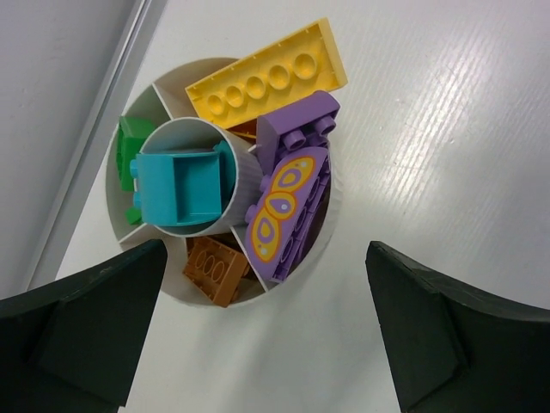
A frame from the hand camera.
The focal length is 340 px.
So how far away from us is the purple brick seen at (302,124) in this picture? approximately 146 mm
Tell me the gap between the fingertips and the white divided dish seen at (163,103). approximately 111 mm
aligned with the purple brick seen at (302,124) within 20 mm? no
